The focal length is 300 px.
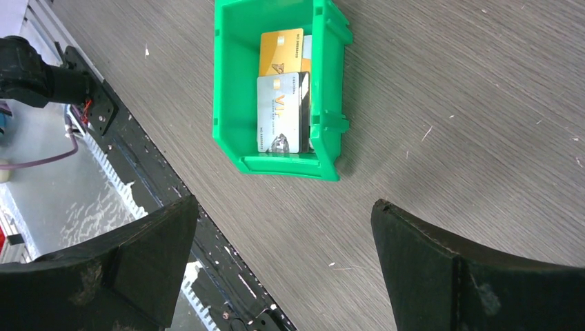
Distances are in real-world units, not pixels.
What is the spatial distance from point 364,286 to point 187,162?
0.294m

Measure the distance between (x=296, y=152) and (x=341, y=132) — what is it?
0.053 metres

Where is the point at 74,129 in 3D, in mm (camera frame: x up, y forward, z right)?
(80, 588, -428)

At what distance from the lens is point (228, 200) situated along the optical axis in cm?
40.4

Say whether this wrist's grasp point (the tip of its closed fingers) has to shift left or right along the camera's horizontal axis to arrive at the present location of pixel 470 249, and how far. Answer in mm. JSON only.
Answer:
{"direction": "right", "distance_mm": 54}

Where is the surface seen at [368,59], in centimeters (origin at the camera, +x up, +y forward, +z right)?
(11.2, 30.3, 8.1)

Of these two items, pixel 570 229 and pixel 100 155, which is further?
pixel 100 155

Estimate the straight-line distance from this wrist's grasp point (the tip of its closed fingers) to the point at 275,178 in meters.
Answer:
0.217

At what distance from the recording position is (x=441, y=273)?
0.083 m

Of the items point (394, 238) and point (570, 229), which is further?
point (570, 229)

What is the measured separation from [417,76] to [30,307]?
1.000ft

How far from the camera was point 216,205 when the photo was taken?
0.415 metres

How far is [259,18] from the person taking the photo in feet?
1.019

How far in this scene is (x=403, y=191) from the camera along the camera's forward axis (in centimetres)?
29.3

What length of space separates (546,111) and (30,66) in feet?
2.102

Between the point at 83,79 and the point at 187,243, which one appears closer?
the point at 187,243

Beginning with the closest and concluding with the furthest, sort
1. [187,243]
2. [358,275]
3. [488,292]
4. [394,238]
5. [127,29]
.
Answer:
[488,292], [394,238], [187,243], [358,275], [127,29]

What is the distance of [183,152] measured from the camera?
44.2cm

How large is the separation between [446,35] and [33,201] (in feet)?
2.897

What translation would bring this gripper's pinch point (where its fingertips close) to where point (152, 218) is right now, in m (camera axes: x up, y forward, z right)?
(-0.001, -0.037, -0.049)

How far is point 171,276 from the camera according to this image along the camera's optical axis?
0.119 metres

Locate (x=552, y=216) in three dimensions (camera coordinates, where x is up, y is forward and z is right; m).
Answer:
(-0.038, 0.238, 0.212)

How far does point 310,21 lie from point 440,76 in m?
0.142

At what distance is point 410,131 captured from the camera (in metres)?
0.287

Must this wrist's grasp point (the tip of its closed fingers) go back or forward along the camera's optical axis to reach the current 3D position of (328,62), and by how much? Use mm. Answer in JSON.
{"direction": "forward", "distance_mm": 111}

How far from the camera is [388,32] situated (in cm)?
29.2

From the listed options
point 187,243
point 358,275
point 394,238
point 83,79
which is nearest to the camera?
point 394,238
